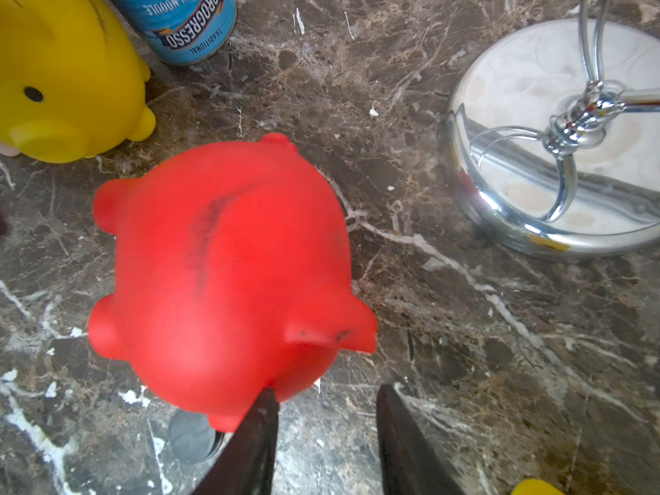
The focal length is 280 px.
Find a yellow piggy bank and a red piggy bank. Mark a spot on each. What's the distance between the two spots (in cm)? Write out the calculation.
Yellow piggy bank: pixel (45, 73), depth ≈ 15.4 cm
Red piggy bank: pixel (232, 313), depth ≈ 8.8 cm
Gap in the image plane ≈ 16.7 cm
Depth gap = 15.4 - 8.8 = 6.6 cm
Total distance = √(gap in the image plane² + depth gap²) = √(16.7² + 6.6²) = 18.0 cm
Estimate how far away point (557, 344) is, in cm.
15.9
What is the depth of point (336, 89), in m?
0.21
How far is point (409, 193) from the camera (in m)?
0.19
